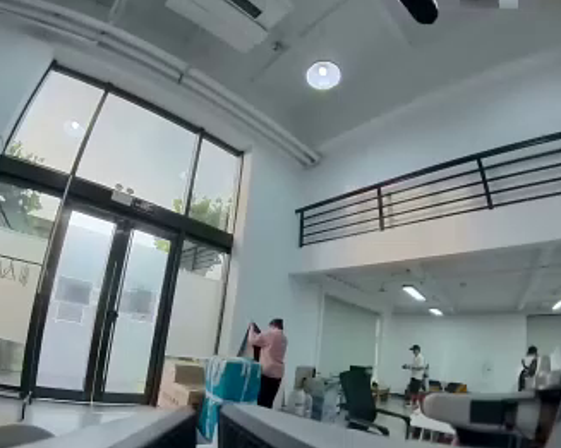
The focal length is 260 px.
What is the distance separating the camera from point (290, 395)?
351.1cm

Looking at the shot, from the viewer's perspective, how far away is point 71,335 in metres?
1.986

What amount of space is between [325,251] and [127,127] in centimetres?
342.3

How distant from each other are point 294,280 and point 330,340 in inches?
61.95

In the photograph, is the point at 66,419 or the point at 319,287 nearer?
the point at 66,419

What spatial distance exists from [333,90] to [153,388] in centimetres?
545.7

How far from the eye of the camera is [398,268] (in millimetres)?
3728

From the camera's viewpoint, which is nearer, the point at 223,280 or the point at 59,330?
the point at 59,330

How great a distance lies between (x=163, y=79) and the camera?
3364 mm

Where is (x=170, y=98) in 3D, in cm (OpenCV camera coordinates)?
(-149.4, -191.9, 351.3)

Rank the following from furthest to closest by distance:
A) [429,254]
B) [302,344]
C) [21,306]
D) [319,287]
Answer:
[319,287], [302,344], [429,254], [21,306]

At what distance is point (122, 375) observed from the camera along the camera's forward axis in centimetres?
227.6

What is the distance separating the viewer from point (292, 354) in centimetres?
402.4

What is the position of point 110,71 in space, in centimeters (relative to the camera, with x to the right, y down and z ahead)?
(-213.3, -224.2, 290.5)

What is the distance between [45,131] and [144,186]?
147.3cm

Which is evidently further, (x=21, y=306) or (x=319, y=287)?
(x=319, y=287)

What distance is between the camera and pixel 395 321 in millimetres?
6153

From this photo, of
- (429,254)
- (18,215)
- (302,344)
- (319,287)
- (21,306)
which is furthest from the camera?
(319,287)

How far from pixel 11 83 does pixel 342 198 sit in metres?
4.744

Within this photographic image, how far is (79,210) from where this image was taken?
242.1cm

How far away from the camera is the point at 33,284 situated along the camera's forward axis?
5.957ft

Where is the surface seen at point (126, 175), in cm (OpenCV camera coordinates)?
(-193.2, -70.0, 297.0)

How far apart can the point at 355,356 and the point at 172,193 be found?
16.688 ft
